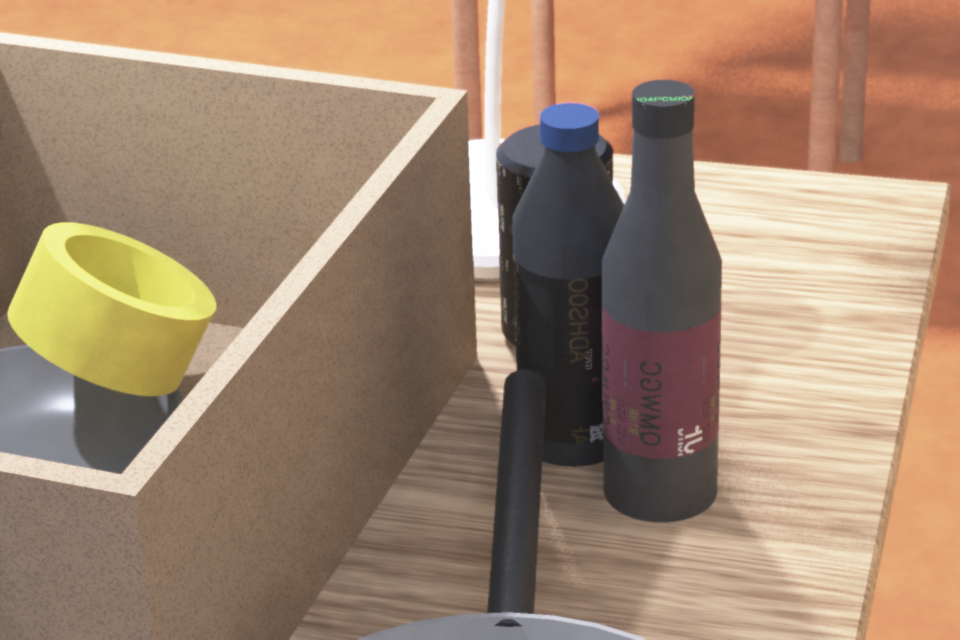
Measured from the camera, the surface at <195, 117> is 137 cm away.
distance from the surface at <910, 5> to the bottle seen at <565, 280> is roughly 221 cm
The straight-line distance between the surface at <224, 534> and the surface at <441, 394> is 28 cm.
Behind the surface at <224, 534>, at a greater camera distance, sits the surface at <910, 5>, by 226 cm.
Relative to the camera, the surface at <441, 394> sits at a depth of 135 cm.
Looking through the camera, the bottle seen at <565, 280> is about 125 cm away.
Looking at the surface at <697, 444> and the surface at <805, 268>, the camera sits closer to the surface at <697, 444>.
